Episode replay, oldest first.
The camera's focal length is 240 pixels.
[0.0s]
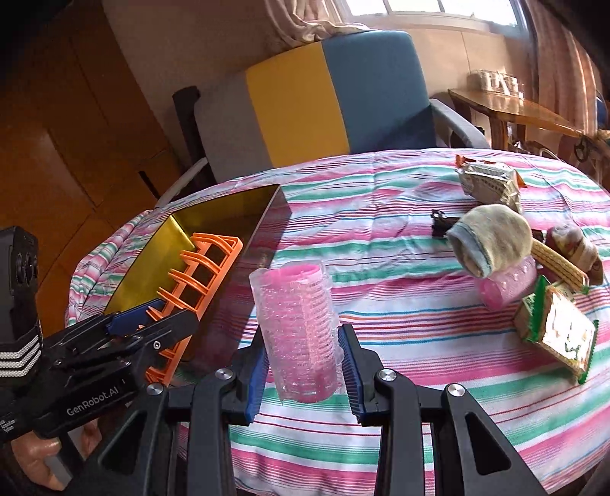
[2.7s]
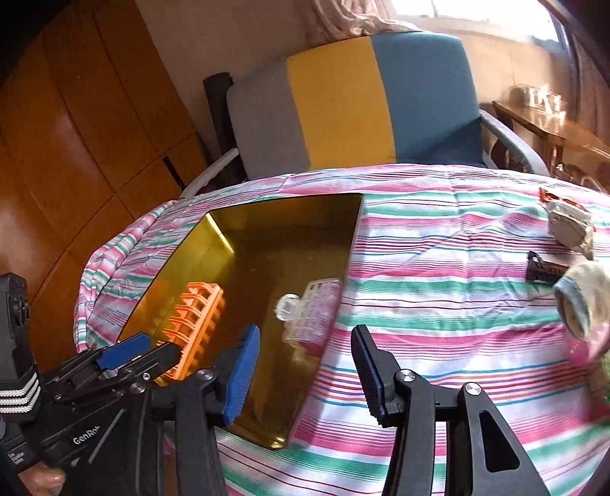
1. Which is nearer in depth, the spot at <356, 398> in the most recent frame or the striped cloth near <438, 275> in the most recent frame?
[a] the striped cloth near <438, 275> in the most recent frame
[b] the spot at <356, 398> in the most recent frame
[b]
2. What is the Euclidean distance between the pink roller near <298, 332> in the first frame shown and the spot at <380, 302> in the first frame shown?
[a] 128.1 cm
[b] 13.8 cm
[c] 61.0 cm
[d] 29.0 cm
[b]
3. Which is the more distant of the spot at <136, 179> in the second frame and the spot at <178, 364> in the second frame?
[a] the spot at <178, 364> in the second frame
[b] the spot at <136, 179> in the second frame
[b]
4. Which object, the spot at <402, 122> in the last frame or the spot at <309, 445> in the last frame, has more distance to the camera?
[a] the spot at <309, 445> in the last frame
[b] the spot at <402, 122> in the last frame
[b]
